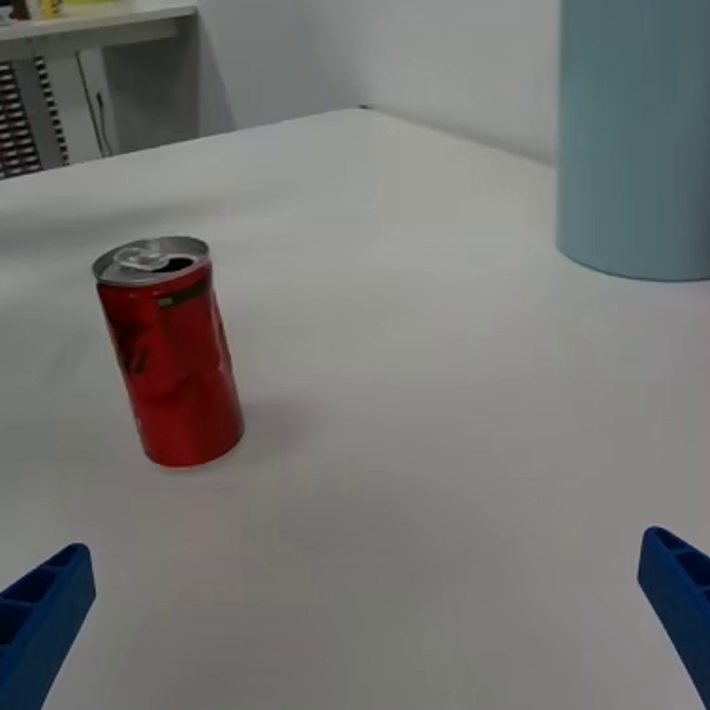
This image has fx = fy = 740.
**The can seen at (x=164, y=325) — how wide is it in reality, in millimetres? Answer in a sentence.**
The width of the can seen at (x=164, y=325) is 48 millimetres.

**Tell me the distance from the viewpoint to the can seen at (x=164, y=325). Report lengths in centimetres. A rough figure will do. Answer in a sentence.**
Measured from the camera, the can seen at (x=164, y=325) is 32 centimetres away.

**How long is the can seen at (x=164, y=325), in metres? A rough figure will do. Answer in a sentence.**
The span of the can seen at (x=164, y=325) along its longest direction is 0.11 metres.

